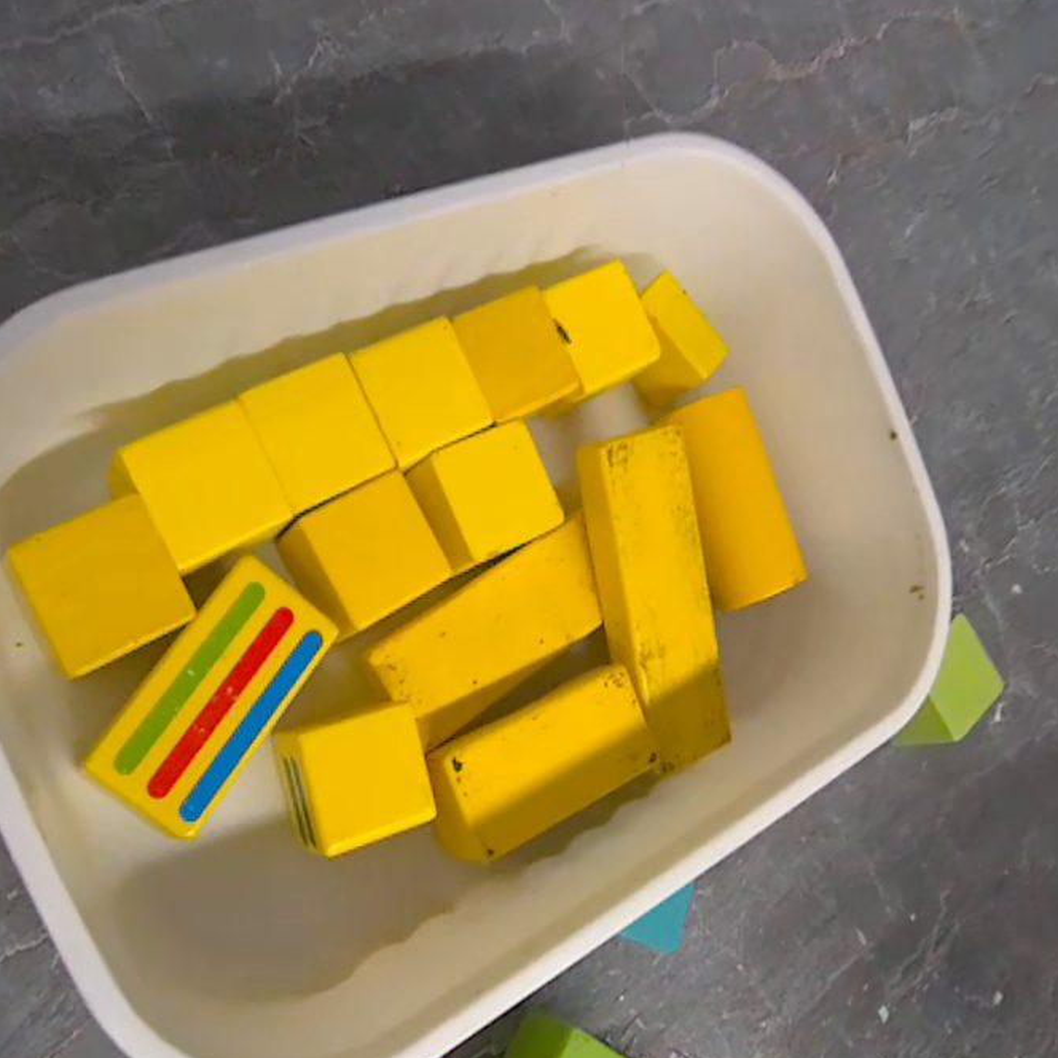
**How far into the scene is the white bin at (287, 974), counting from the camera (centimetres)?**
26.3 centimetres

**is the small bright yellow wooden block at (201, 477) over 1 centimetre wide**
Yes

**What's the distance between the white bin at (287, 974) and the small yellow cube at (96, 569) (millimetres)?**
103 millimetres

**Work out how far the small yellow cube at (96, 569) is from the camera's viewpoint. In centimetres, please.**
23.4 centimetres

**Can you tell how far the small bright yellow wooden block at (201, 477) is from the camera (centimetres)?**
24.8 centimetres

